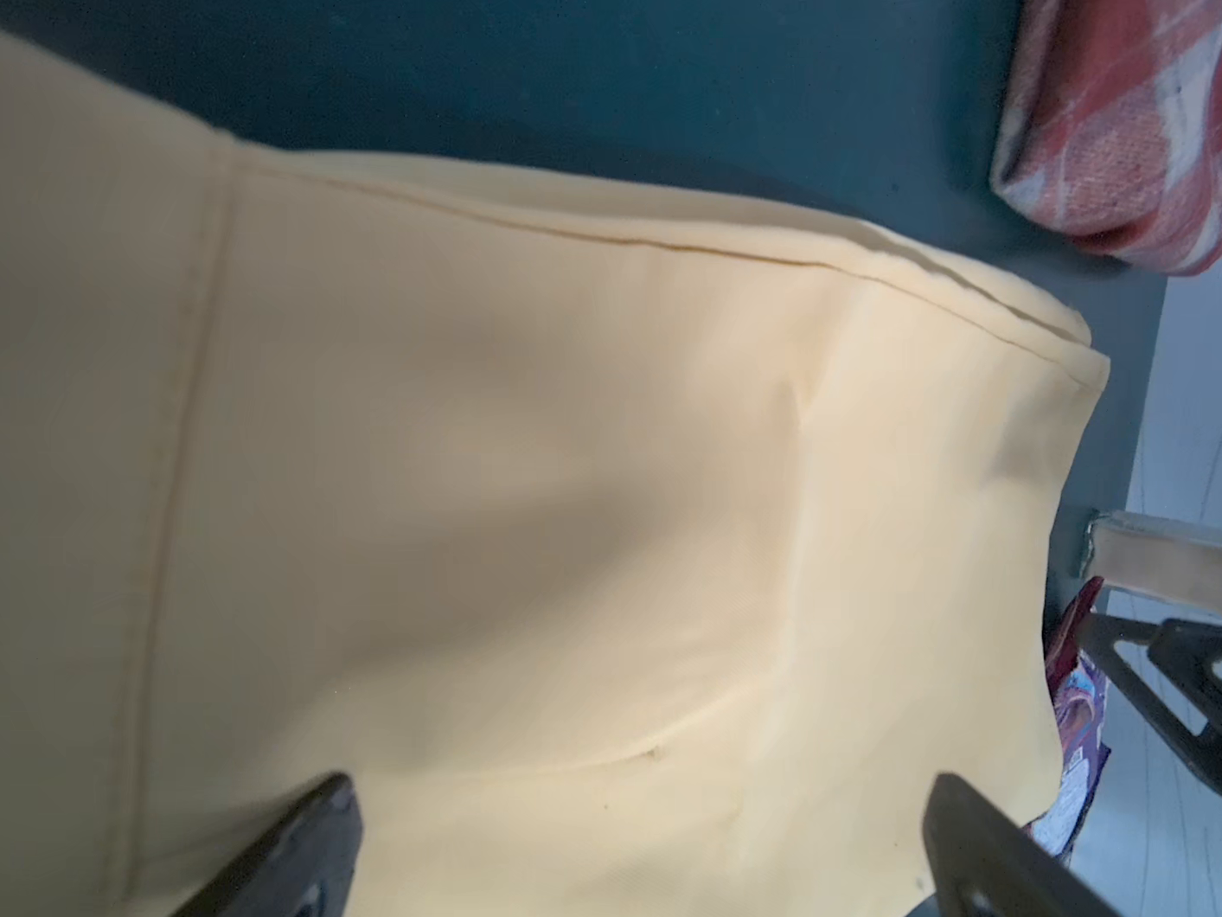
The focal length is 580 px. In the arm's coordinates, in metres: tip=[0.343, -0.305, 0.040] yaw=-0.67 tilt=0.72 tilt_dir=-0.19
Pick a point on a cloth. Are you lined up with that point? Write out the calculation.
Cloth: pixel (1151, 71)
Spot straight below the gripper: (546, 740)
Gap right in the picture ≈ 0.223 m
Gap up in the picture ≈ 0.165 m
Picture right, in the arm's axes = (cos(yaw), sin(yaw)) = (cos(-0.67), sin(-0.67)) = (0.784, -0.621)
Picture up, in the arm's axes = (-sin(yaw), cos(yaw)) = (0.621, 0.784)
Move = gap right * picture right + gap up * picture up = 0.223 * (0.784, -0.621) + 0.165 * (0.621, 0.784) = (0.277, -0.009) m
Target = tip + move = (0.343, -0.305) + (0.277, -0.009) = (0.620, -0.314) m
Length of the move = sqrt(0.277^2 + (-0.009)^2) = 0.277 m
Lined up (within 0.02 m)? 0.277 >= 0.02, so no
